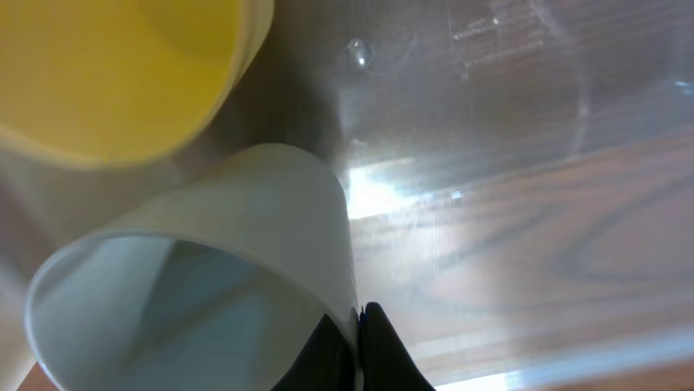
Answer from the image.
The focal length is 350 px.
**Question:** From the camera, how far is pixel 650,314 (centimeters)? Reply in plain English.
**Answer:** In this image, the depth of pixel 650,314 is roughly 22.7 cm.

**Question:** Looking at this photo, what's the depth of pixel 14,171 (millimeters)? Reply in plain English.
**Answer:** The camera sees pixel 14,171 at a depth of 173 mm.

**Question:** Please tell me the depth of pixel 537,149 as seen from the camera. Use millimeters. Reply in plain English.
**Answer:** From where the picture was taken, pixel 537,149 is about 172 mm away.

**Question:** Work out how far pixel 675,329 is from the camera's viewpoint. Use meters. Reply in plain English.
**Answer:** Pixel 675,329 sits 0.234 m from the camera.

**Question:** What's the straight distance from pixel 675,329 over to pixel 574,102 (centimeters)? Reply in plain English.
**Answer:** Measured point to point, pixel 675,329 and pixel 574,102 are 18.9 cm apart.

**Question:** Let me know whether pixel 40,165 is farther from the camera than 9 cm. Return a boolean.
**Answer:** true

